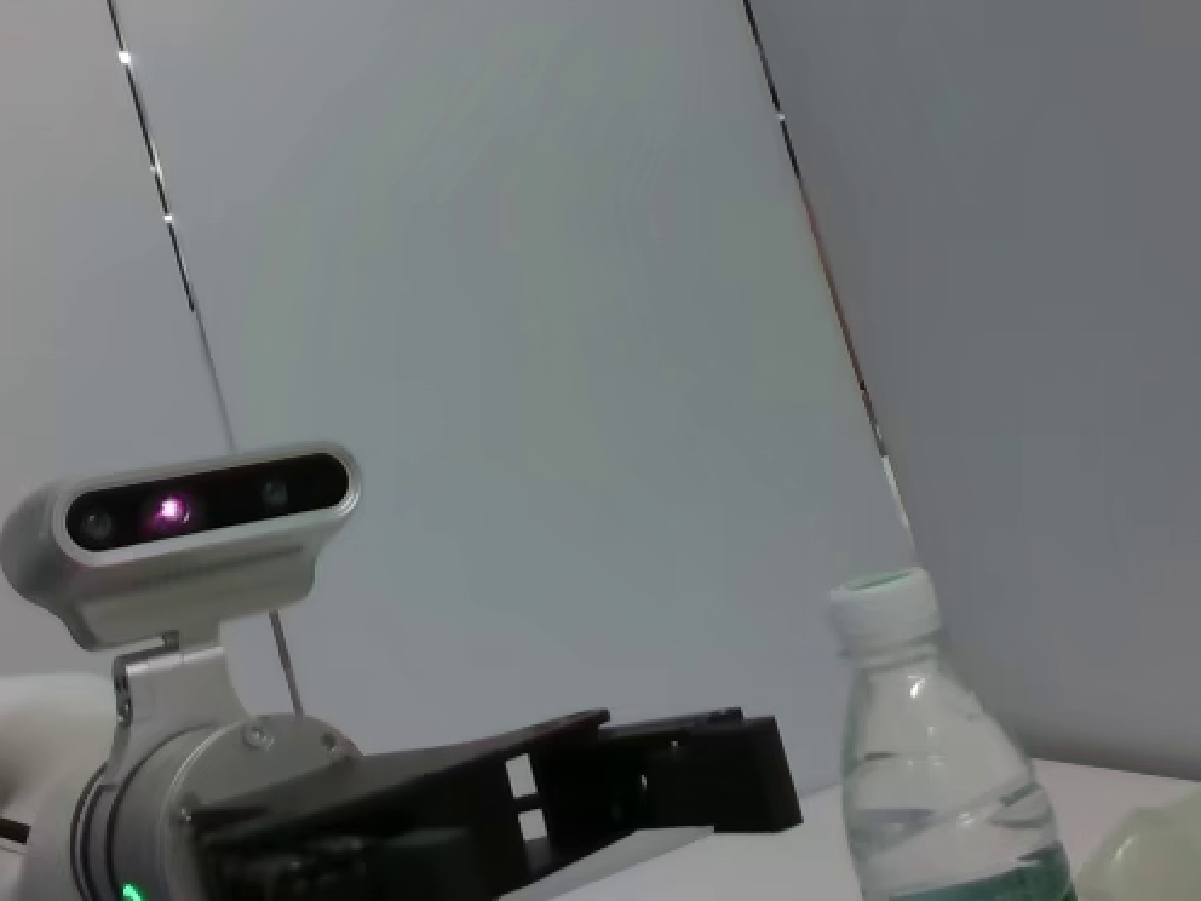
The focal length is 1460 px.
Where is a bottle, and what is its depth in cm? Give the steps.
Location: (947, 815)
Edge pixels: (842, 766), (1006, 731)
Size in the image = sqrt((1006 - 842)**2 + (766 - 731)**2) = 168 px
Actual size ~ 4.8 cm
Distance from the camera = focal length * actual size / size in the image = 1460 * 4.8 / 168 = 41.7 cm
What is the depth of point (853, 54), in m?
0.89
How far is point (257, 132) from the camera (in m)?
0.88
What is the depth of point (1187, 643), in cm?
74.0
